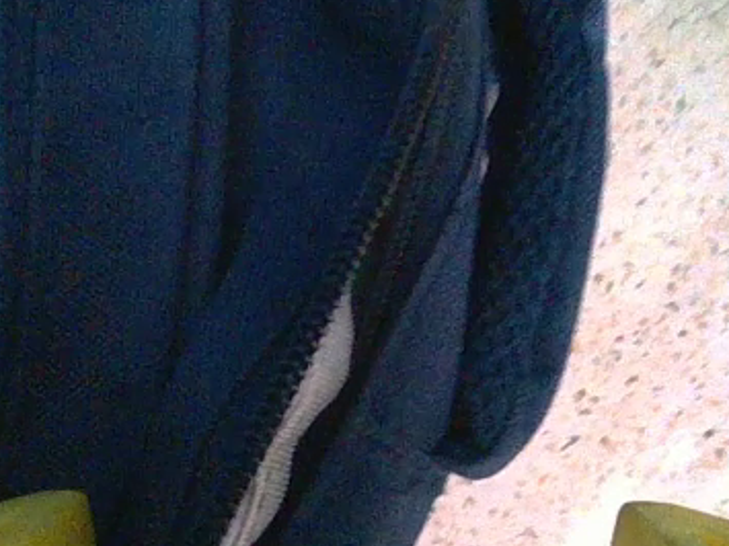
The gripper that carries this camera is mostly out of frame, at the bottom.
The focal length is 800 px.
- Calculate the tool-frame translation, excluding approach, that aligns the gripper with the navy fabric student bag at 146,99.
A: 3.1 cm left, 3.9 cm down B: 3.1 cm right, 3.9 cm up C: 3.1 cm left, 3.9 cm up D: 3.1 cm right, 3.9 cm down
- C: 3.1 cm left, 3.9 cm up
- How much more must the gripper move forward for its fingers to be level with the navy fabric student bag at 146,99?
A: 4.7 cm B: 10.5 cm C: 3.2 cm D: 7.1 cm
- A: 4.7 cm
